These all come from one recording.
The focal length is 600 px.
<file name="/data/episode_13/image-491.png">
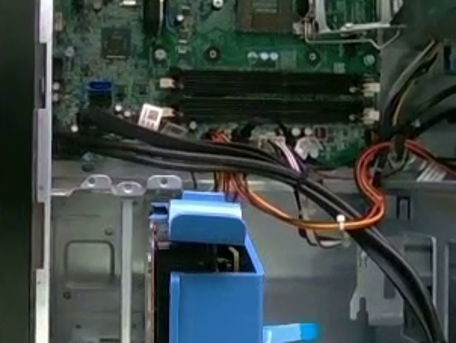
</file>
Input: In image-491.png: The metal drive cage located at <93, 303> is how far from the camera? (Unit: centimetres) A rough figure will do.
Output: roughly 44 cm
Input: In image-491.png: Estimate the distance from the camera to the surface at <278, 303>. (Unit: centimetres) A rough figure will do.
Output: roughly 47 cm
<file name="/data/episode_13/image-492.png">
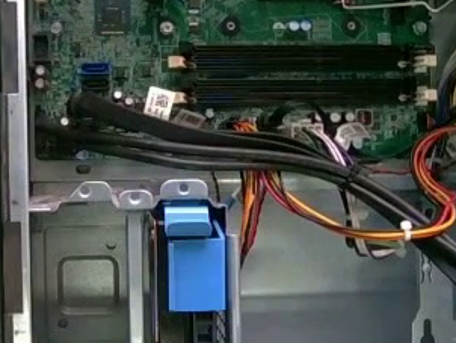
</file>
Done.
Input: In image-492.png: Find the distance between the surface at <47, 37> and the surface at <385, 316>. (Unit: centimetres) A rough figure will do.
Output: roughly 27 cm
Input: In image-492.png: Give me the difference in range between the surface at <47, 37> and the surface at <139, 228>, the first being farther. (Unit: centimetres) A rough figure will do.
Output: roughly 12 cm
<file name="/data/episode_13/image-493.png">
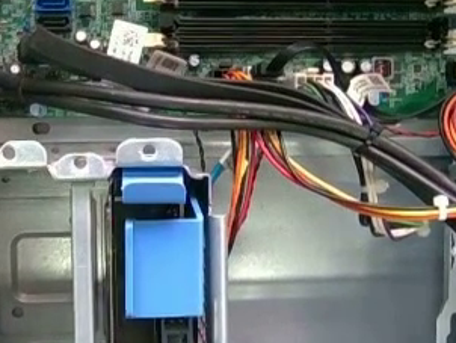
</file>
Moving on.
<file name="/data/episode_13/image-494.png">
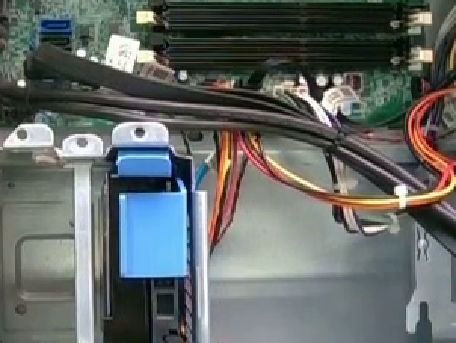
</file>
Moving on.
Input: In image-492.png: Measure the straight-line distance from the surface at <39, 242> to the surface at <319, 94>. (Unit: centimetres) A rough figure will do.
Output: roughly 19 cm
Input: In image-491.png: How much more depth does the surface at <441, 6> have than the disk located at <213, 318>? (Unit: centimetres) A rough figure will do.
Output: roughly 27 cm
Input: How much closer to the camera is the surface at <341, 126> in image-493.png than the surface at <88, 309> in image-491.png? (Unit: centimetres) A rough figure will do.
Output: 19 cm
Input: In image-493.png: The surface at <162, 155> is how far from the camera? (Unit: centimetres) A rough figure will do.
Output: roughly 16 cm
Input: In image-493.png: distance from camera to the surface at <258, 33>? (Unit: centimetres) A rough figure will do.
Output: roughly 29 cm
